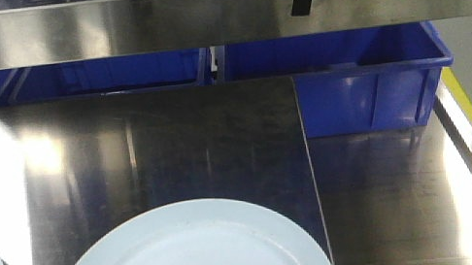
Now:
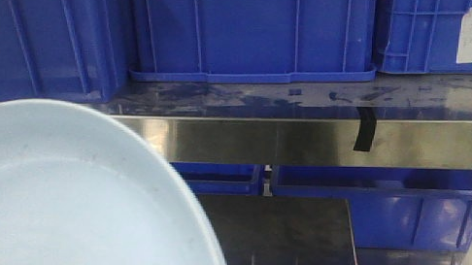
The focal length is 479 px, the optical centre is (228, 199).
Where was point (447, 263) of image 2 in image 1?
[407, 139]
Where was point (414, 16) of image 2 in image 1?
out of view
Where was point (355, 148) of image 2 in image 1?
[294, 12]
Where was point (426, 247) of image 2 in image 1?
[386, 126]
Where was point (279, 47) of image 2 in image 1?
out of view
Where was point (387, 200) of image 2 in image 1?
[341, 82]
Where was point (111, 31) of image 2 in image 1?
out of view
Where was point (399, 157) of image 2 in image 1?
[343, 17]
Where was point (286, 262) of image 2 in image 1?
[230, 153]
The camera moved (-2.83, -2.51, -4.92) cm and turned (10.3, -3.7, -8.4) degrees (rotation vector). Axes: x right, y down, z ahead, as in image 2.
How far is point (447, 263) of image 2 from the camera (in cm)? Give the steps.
Same point in image 1: (407, 139)
Lens distortion: small
Without the rotation = (407, 139) rotated by (-10.3, 3.7, 8.4) degrees = (444, 254)
Shift in y = 254 - 263 = -9 px, too small to triangulate
Estimated depth ≈ 109.9 cm
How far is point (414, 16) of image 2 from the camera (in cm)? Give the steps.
Same point in image 1: out of view, so can't triangulate
Estimated depth ≈ 65.3 cm
